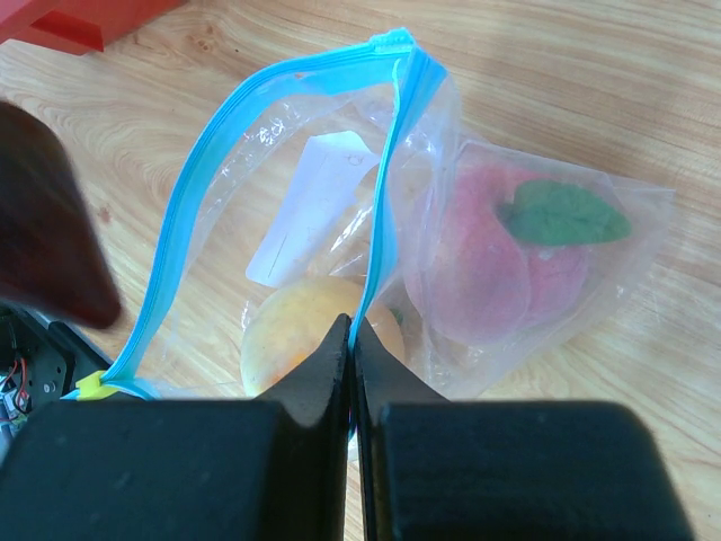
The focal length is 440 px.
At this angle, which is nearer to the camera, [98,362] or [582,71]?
[582,71]

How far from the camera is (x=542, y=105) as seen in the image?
0.199 metres

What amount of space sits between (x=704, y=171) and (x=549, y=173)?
58mm

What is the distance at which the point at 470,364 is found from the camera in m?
0.225

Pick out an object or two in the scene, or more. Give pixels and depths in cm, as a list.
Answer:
- yellow-orange fruit [304,333]: 18.5 cm
- pink-red peach [496,271]: 21.1 cm

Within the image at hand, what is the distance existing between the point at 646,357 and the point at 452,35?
176 millimetres

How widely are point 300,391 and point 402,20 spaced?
0.213 metres

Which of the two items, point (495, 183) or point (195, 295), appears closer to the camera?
point (495, 183)

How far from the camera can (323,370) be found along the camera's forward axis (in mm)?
96

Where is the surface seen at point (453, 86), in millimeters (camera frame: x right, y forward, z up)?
(49, 216, 91)

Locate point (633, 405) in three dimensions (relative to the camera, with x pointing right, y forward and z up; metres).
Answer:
(0.124, 0.192, -0.061)

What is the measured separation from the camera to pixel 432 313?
0.224 metres

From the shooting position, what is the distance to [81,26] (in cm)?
30.4

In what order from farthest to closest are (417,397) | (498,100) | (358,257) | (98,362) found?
(98,362) → (358,257) → (498,100) → (417,397)

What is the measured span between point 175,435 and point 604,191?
20.5 centimetres

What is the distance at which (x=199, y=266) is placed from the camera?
0.314 metres

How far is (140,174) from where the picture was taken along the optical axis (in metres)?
0.338

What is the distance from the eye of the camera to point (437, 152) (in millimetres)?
215
